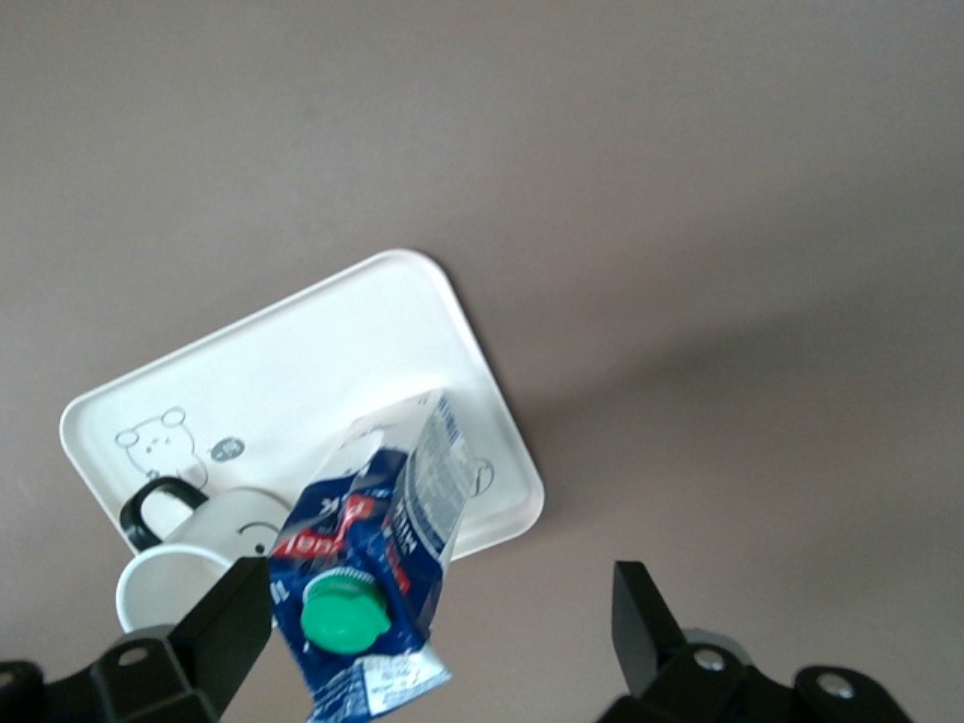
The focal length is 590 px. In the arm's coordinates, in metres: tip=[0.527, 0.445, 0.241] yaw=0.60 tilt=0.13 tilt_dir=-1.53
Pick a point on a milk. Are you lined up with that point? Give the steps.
Milk: at (371, 580)
Where the gripper would land: (490, 373)
Gap right in the image ≈ -0.039 m
Gap up in the image ≈ -0.039 m
Image right, in the arm's axes = (cos(yaw), sin(yaw)) = (cos(0.60), sin(0.60)) = (0.825, 0.565)
Image up, in the arm's axes = (-sin(yaw), cos(yaw)) = (-0.565, 0.825)
Move = gap right · image right + gap up · image up = -0.039 · (0.825, 0.565) + (-0.039) · (-0.565, 0.825) = (-0.010, -0.054) m
Goal = tip + move = (0.527, 0.445) + (-0.010, -0.054) = (0.517, 0.391) m
Length of the move = √((-0.010)² + (-0.054)²) = 0.055 m
Lined up (within 0.02 m)? 0.055 ≥ 0.02, so no
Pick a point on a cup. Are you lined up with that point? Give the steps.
Cup: at (175, 580)
Where the gripper would land: (490, 373)
Gap right in the image ≈ -0.223 m
Gap up in the image ≈ -0.142 m
Image right, in the arm's axes = (cos(yaw), sin(yaw)) = (cos(0.60), sin(0.60)) = (0.825, 0.565)
Image up, in the arm's axes = (-sin(yaw), cos(yaw)) = (-0.565, 0.825)
Move = gap right · image right + gap up · image up = -0.223 · (0.825, 0.565) + (-0.142) · (-0.565, 0.825) = (-0.104, -0.243) m
Goal = tip + move = (0.527, 0.445) + (-0.104, -0.243) = (0.423, 0.202) m
Length of the move = √((-0.104)² + (-0.243)²) = 0.264 m
Lined up (within 0.02 m)? 0.264 ≥ 0.02, so no
